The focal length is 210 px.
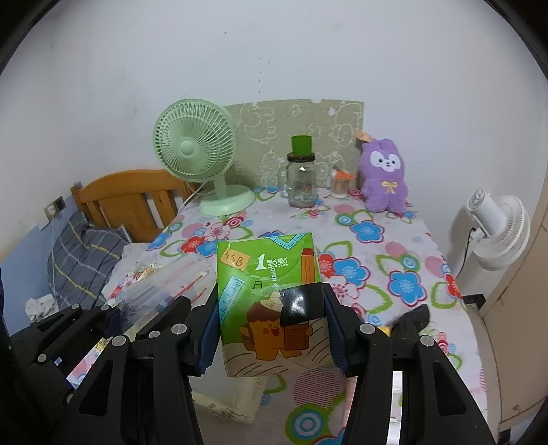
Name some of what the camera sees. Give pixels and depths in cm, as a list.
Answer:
- green tissue pack (271, 294): 9.5 cm
- desk (377, 246): 40.6 cm

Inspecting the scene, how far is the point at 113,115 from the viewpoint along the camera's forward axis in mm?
587

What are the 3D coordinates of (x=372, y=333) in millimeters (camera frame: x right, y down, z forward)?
(39, 39, 70)

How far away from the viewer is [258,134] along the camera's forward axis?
0.60 metres

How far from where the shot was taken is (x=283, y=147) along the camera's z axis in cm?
60.9

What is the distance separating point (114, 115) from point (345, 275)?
3.258 feet

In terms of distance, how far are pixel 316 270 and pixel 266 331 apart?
0.04 m

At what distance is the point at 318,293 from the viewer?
0.10 m

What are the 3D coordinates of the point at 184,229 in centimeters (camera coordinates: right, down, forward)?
(-23.7, -1.4, 53.4)

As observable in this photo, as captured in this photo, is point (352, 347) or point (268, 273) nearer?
point (352, 347)

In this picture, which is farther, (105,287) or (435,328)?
(105,287)

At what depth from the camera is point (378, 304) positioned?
0.29m

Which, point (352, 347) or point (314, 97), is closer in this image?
point (352, 347)

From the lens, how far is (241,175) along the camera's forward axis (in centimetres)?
69.0

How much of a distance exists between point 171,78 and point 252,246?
73.2 centimetres

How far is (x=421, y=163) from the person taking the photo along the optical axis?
0.53 meters

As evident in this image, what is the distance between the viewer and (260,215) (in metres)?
0.55

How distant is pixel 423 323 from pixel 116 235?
115.4 cm
